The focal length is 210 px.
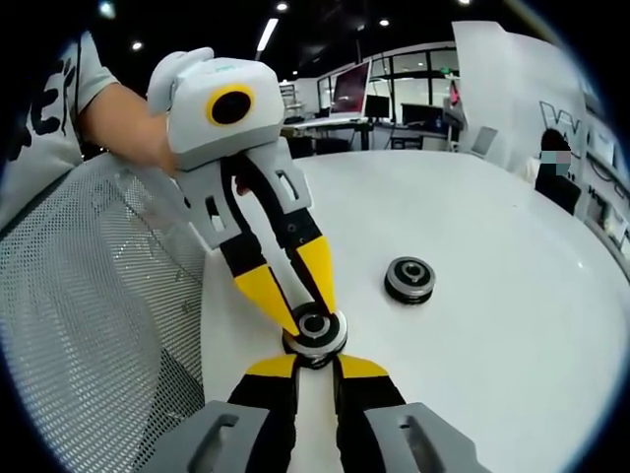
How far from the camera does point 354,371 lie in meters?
0.09

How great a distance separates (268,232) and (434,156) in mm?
683

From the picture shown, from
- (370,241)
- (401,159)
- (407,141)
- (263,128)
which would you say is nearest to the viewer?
(263,128)

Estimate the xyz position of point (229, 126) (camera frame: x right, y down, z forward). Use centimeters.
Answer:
(-4.4, -6.3, 8.5)

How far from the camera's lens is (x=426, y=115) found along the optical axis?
6.599 ft

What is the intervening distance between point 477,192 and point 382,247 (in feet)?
1.12

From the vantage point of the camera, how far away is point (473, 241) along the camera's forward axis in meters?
0.21

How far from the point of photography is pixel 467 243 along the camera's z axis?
0.684 feet

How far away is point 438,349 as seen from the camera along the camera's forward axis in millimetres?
118

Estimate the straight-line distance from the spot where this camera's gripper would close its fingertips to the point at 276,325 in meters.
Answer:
0.04

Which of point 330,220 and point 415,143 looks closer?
point 330,220

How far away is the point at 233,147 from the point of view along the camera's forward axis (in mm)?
103

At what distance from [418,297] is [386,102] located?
103.17 inches

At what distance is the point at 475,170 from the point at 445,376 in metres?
0.69

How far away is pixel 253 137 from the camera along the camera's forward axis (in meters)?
0.10

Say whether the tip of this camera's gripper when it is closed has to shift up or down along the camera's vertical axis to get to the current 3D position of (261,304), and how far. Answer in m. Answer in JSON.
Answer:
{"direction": "up", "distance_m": 0.032}

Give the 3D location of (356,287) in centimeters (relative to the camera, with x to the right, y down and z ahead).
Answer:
(3.4, 3.0, 17.3)

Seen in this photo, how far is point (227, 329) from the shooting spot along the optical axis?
146 millimetres

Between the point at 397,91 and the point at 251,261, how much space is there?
152.62 inches

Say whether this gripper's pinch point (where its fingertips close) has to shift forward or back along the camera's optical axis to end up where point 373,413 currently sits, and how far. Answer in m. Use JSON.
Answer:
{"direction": "back", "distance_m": 0.072}

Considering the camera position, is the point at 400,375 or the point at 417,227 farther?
the point at 417,227

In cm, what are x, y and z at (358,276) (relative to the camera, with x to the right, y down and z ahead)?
(3.8, 2.2, 18.3)

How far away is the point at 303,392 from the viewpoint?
0.11 meters

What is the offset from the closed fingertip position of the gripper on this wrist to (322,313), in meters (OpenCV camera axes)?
(0.000, -0.021, 0.007)

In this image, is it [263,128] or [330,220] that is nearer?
[263,128]

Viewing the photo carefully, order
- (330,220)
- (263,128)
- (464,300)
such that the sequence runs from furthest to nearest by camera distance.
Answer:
(330,220)
(464,300)
(263,128)
